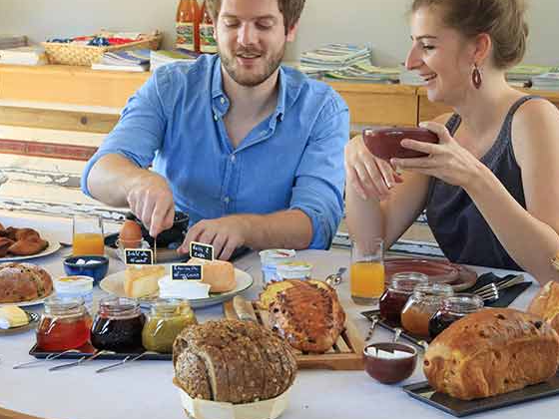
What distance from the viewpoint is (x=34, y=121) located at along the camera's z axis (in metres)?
4.12

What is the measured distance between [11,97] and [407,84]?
161cm

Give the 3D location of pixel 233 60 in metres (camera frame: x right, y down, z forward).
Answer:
(-0.11, -0.37, 2.54)

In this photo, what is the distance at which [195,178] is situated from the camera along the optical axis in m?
2.60

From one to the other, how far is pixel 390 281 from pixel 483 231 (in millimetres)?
440

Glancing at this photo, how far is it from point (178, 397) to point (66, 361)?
0.22 m

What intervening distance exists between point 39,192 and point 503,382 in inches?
128

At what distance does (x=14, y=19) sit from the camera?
437 cm

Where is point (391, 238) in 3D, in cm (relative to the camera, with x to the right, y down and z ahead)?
(26, 7, 244)

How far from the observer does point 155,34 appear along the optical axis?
4.06 m

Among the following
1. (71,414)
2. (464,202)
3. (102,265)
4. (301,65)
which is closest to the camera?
(71,414)

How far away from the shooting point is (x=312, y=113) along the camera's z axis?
8.48ft

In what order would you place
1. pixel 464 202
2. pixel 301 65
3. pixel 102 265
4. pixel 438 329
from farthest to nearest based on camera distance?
1. pixel 301 65
2. pixel 464 202
3. pixel 102 265
4. pixel 438 329

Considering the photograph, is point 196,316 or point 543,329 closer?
point 543,329

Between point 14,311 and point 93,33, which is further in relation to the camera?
point 93,33

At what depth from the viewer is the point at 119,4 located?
4.15 m

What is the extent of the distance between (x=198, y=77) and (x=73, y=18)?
1.79 meters

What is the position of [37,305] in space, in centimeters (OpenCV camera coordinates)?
(-43, 17, 180)

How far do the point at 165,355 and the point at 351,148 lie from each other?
737mm

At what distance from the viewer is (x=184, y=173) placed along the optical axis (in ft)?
8.56

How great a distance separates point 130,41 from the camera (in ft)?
12.9

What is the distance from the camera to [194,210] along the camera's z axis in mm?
2587

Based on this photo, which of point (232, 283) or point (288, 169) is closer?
point (232, 283)
